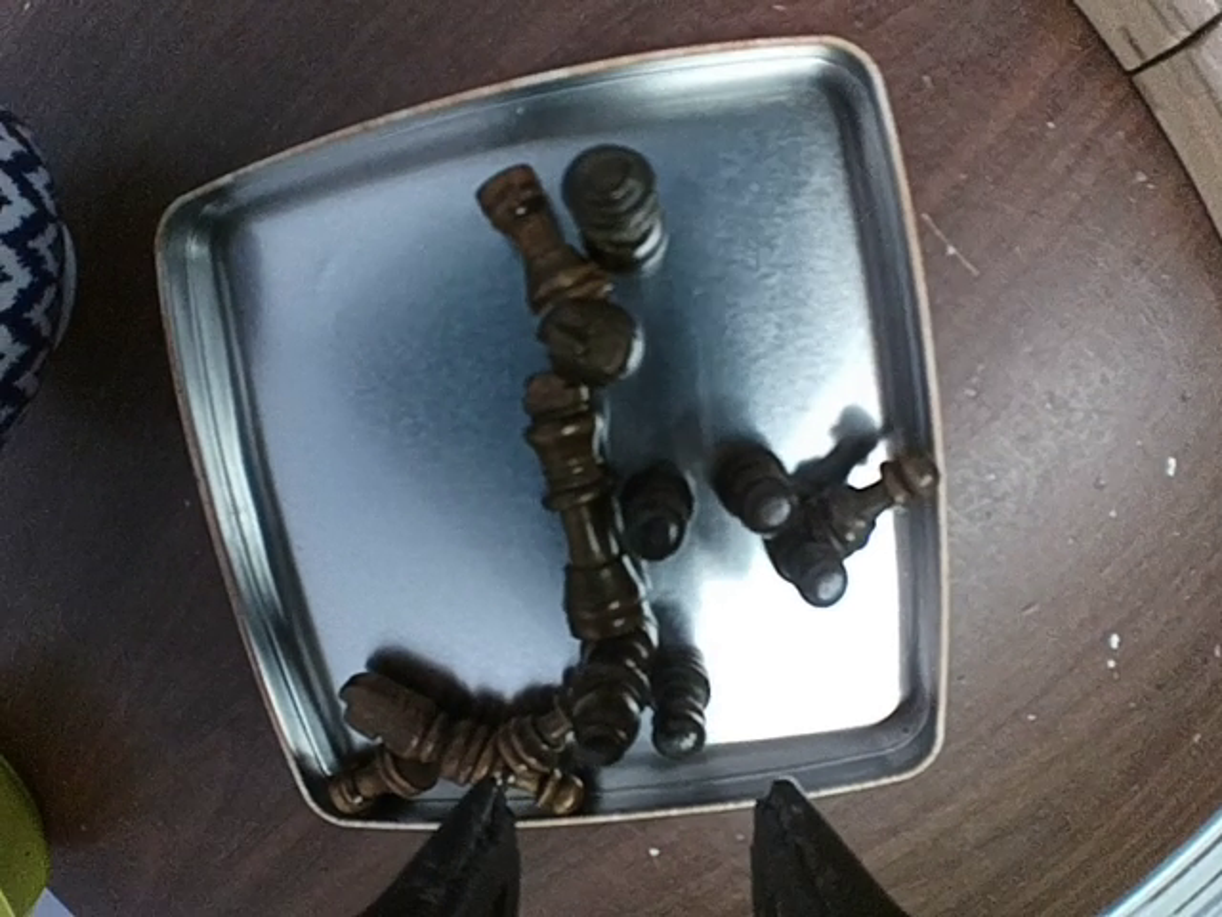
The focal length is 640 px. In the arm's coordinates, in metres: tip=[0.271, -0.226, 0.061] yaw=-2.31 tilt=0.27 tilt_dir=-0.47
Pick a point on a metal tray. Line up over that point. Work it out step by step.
Metal tray: at (350, 323)
Going straight down, the gripper lands at: (643, 742)
Offset right in the image ≈ -0.070 m
Offset up in the image ≈ 0.080 m
Image right, in the arm's axes = (cos(yaw), sin(yaw)) = (cos(-2.31), sin(-2.31)) = (-0.674, -0.739)
Image up, in the arm's axes = (-sin(yaw), cos(yaw)) = (0.739, -0.674)
Move = offset right × image right + offset up × image up = -0.070 × (-0.674, -0.739) + 0.080 × (0.739, -0.674) = (0.106, -0.002) m
Goal = tip + move = (0.271, -0.226) + (0.106, -0.002) = (0.377, -0.228) m
Length of the move = √(0.106² + (-0.002)²) = 0.106 m
Lined up to begin with (within 0.02 m)? 0.106 ≥ 0.02, so no
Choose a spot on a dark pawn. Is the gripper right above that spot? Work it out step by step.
Dark pawn: at (655, 501)
Going straight down, the gripper lands at: (643, 742)
Offset right in the image ≈ 0.000 m
Offset up in the image ≈ 0.042 m
Image right, in the arm's axes = (cos(yaw), sin(yaw)) = (cos(-2.31), sin(-2.31)) = (-0.674, -0.739)
Image up, in the arm's axes = (-sin(yaw), cos(yaw)) = (0.739, -0.674)
Move = offset right × image right + offset up × image up = 0.000 × (-0.674, -0.739) + 0.042 × (0.739, -0.674) = (0.031, -0.028) m
Goal = tip + move = (0.271, -0.226) + (0.031, -0.028) = (0.302, -0.254) m
Length of the move = √(0.031² + (-0.028)²) = 0.042 m
Lined up (within 0.02 m)? 0.042 ≥ 0.02, so no
